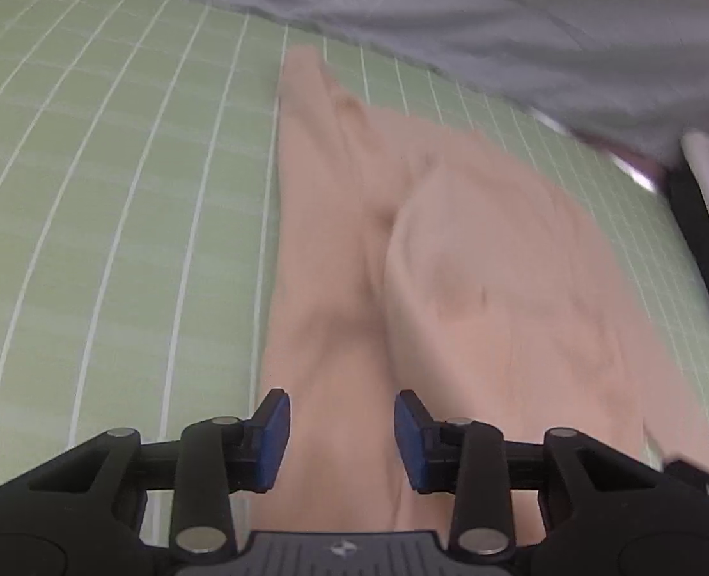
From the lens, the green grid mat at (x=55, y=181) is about nine inches away.
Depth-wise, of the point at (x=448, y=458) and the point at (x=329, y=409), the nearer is the point at (x=448, y=458).
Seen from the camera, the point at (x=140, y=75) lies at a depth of eleven inches.
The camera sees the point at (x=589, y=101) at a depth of twenty-one inches.
